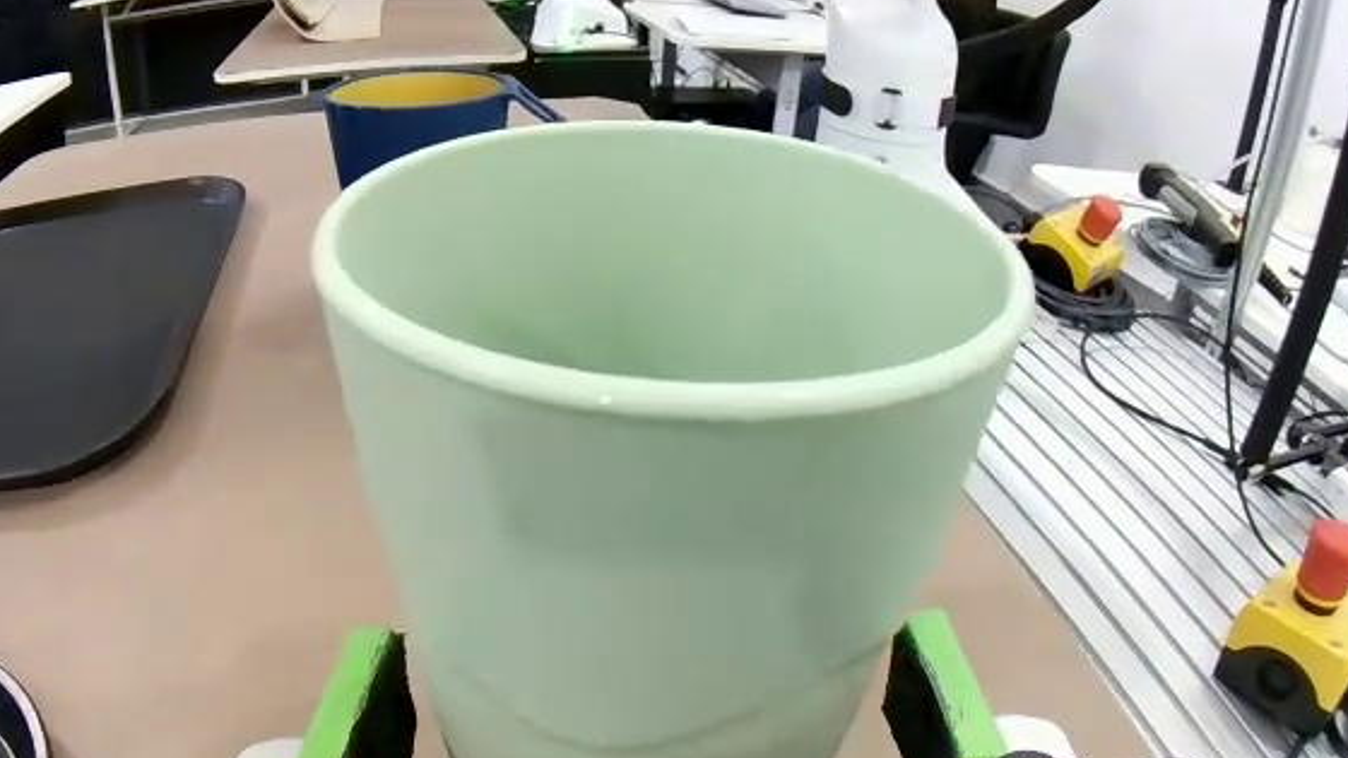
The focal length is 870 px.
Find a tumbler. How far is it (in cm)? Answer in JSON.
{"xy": [663, 506], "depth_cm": 7.4}
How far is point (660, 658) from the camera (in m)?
0.087
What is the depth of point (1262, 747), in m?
0.359
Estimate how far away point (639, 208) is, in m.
0.142
